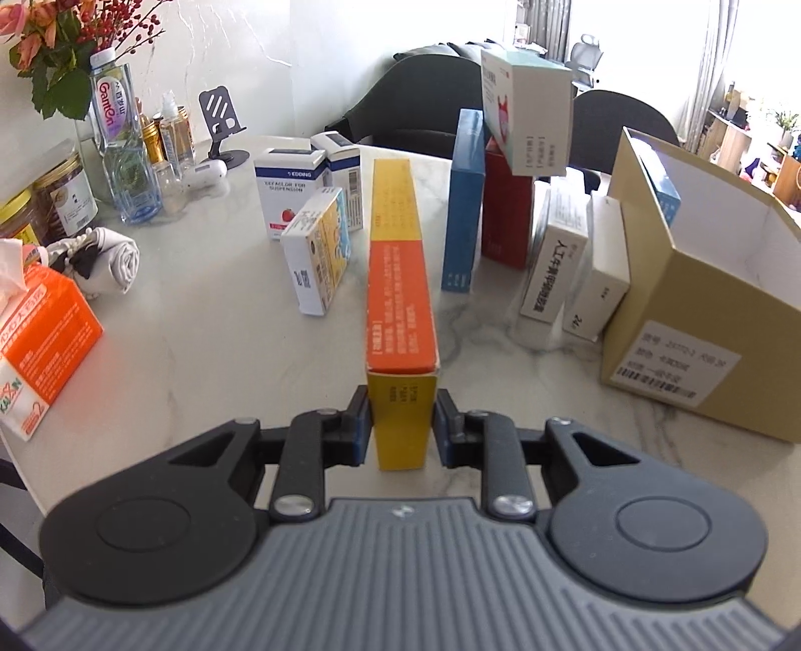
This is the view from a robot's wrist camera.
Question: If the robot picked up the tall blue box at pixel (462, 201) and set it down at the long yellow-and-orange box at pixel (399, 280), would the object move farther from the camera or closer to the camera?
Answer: closer

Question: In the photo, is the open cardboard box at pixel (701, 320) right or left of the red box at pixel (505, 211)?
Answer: right

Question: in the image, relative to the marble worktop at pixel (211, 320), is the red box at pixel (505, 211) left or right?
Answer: right

